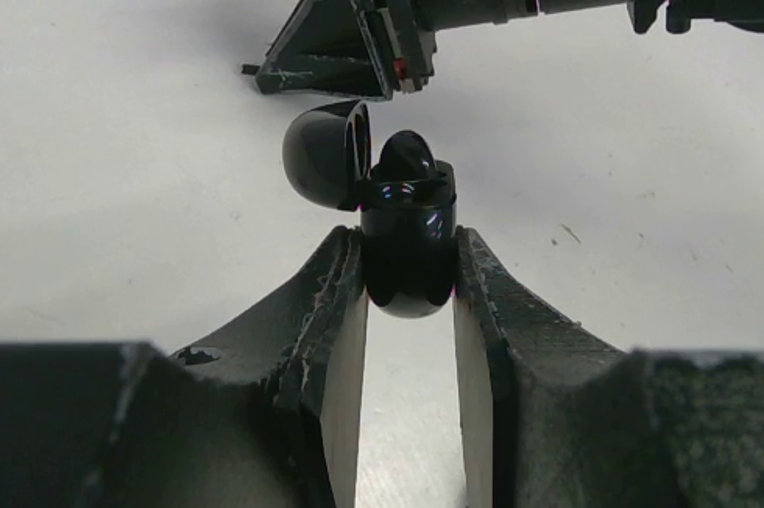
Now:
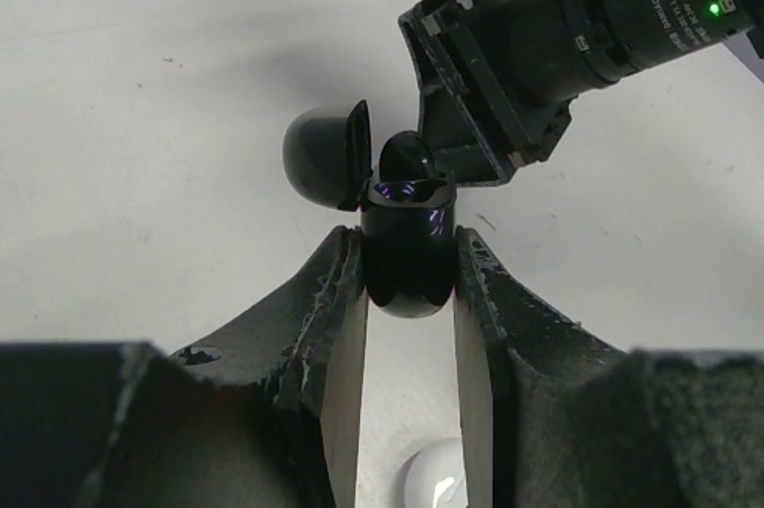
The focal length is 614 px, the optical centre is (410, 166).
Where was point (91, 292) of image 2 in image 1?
[182, 262]
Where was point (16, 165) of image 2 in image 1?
[122, 134]
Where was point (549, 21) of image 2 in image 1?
moved
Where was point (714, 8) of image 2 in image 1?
moved
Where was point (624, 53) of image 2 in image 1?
moved
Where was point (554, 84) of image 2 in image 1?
moved
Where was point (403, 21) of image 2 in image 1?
moved
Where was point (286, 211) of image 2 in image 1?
hidden
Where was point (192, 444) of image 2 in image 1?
on the gripper
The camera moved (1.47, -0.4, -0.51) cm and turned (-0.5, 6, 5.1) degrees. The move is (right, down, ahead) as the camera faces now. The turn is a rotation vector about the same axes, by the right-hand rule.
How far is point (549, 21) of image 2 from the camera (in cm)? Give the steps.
In image 1: it moved, so can't triangulate
Depth ≈ 27.3 cm
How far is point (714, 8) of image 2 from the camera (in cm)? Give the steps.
In image 1: it moved, so can't triangulate
Depth ≈ 23.5 cm
